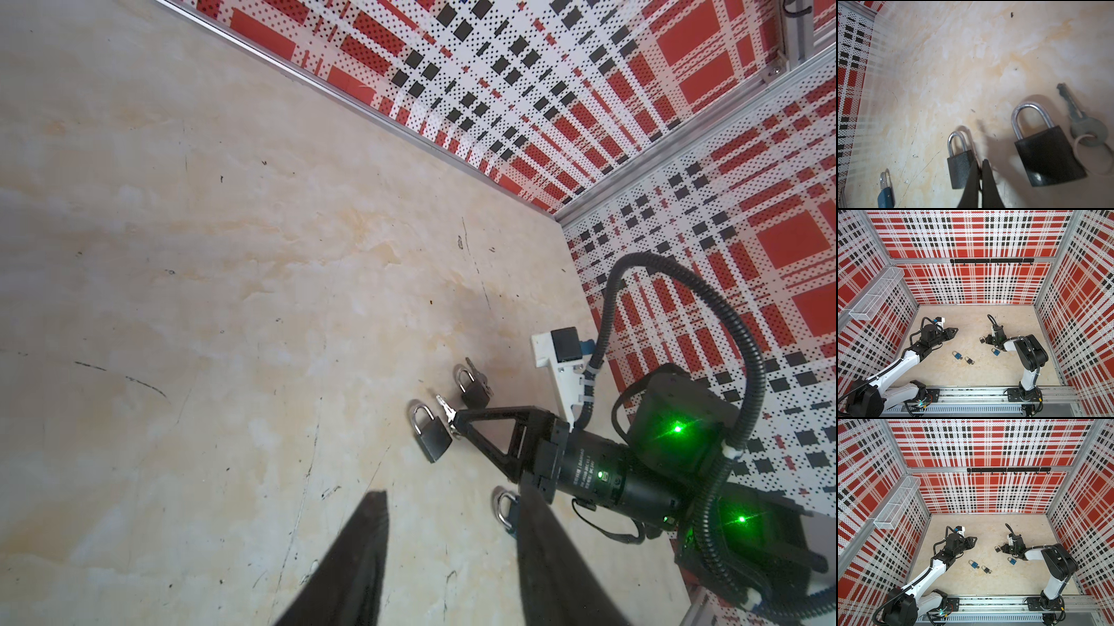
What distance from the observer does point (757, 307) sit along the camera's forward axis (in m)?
0.553

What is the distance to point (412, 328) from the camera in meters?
0.393

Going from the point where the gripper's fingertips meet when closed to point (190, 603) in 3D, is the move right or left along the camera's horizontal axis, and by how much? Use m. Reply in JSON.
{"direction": "left", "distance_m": 0.136}

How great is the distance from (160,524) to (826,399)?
81.6 cm

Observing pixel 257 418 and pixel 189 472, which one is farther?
pixel 257 418

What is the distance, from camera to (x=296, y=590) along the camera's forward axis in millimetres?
244

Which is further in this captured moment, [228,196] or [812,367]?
[812,367]

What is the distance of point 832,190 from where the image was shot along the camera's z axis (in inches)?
19.40

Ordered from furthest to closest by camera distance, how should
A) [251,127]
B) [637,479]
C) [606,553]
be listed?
[606,553] > [251,127] > [637,479]

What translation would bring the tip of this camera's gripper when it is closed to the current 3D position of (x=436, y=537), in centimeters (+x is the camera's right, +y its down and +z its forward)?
(0.9, 13.8, 22.3)

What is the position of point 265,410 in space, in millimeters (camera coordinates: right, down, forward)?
(-111, 67, 275)

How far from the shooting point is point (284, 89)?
16.10 inches

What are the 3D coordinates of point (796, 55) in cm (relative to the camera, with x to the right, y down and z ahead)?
(59.6, -38.0, 49.6)

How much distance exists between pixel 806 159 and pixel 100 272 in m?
0.909

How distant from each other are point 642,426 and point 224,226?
375 millimetres

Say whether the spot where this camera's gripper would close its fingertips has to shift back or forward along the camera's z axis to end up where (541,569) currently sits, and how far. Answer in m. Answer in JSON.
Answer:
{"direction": "back", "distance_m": 0.026}

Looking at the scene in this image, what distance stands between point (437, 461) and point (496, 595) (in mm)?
128

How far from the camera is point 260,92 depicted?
0.385 meters

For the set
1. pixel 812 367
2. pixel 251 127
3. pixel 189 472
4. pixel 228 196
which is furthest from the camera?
pixel 812 367

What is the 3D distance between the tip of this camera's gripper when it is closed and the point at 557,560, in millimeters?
34

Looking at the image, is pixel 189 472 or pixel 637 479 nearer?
pixel 189 472

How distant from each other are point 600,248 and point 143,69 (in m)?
0.797

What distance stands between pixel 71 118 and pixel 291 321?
7.67 inches

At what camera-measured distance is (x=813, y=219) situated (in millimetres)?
507

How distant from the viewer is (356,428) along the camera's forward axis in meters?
0.311

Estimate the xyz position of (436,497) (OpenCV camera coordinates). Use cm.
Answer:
(1.9, 16.1, 33.3)

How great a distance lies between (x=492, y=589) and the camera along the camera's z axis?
1.085 feet
